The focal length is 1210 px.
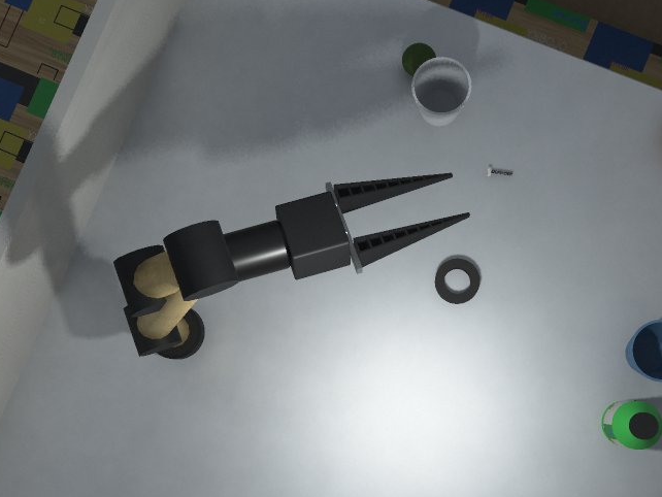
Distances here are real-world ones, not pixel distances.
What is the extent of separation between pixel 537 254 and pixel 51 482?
667 mm

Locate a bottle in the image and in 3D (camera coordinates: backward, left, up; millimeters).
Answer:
[632,424], at (-1344, -332, -194)

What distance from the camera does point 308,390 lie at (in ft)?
4.911

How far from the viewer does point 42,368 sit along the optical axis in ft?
4.993

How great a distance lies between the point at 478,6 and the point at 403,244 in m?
1.196

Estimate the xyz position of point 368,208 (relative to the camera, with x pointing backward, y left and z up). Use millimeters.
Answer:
(-1519, -47, 50)

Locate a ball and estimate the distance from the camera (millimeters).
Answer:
(417, 57), 1495 millimeters

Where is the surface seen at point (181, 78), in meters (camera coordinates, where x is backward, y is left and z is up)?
(-1.555, 0.191, 0.217)

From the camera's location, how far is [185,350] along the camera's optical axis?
147.8 cm

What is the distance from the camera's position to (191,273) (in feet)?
3.396

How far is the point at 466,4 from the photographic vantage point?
90.17 inches

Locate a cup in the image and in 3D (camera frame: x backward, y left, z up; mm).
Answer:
(440, 90), at (-1527, -137, 198)

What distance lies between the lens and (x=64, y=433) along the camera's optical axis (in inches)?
59.45

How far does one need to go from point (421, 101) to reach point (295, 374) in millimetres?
373

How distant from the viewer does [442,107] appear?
5.002 feet

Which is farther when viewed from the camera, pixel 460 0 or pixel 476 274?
pixel 460 0

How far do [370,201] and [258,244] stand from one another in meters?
0.131

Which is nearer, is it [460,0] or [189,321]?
[189,321]

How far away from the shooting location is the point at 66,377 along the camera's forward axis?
1.518m
